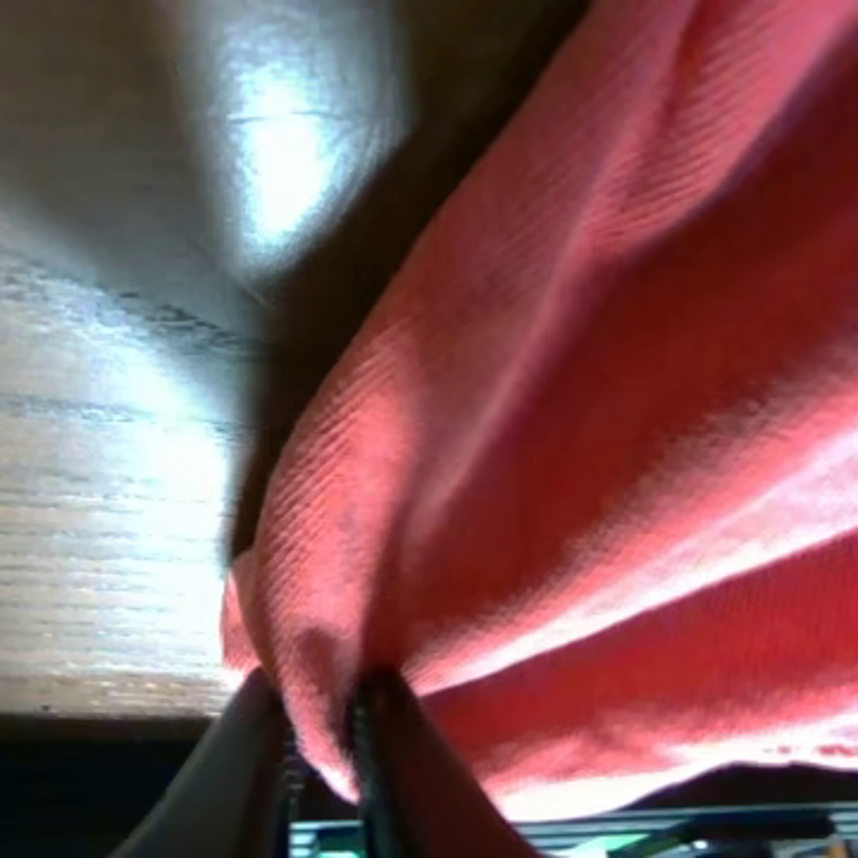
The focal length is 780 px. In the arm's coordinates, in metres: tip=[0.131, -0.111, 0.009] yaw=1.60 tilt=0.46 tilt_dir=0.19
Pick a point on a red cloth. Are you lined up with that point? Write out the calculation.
Red cloth: at (678, 496)
Spot straight below the gripper: (315, 677)
Gap right in the picture ≈ 0.040 m
Gap up in the picture ≈ 0.027 m
Picture right, in the arm's axes = (cos(yaw), sin(yaw)) = (cos(1.60), sin(1.60)) = (-0.029, 1.000)
Picture up, in the arm's axes = (-sin(yaw), cos(yaw)) = (-1.000, -0.029)
Move = gap right × picture right + gap up × picture up = 0.040 × (-0.029, 1.000) + 0.027 × (-1.000, -0.029) = (-0.028, 0.039) m
Goal = tip + move = (0.131, -0.111) + (-0.028, 0.039) = (0.103, -0.072) m
Length of the move = √((-0.028)² + 0.039²) = 0.048 m
Lined up (within 0.02 m)? 0.048 ≥ 0.02, so no
